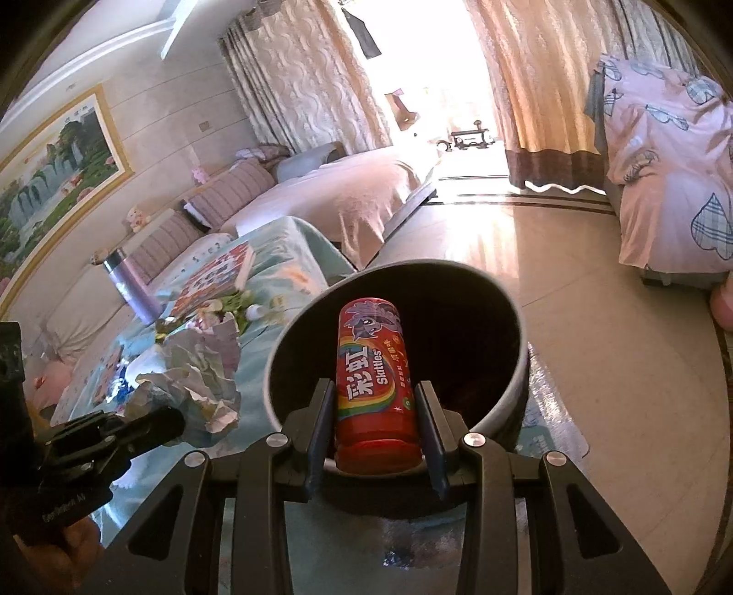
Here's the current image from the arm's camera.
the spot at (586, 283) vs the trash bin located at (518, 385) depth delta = 62.3cm.
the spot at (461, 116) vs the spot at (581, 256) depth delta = 159.6cm.
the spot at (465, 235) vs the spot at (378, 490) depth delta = 111.9cm.
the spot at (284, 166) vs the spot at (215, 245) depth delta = 61.3cm.
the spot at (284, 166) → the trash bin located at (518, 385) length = 248.6cm.
